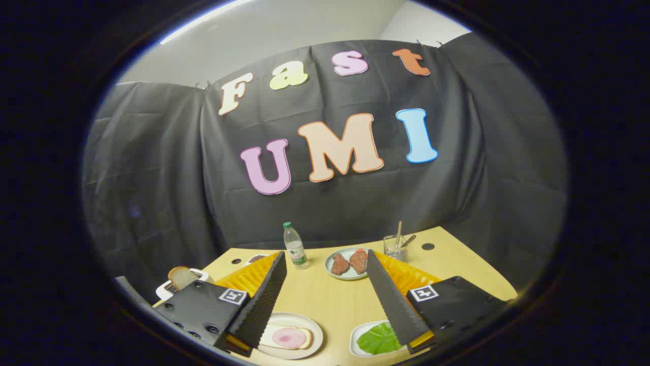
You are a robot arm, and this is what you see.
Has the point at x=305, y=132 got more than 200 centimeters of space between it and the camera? no
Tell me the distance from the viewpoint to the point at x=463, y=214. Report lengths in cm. Approximately 68.0 centimeters.
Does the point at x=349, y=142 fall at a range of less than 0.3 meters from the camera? no
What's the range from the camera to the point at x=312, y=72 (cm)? I'd say 69.0 centimeters.
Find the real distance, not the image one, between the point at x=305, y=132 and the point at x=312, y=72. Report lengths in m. My estimate is 0.427 meters.
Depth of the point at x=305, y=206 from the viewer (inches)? Maybe 32.1 inches.
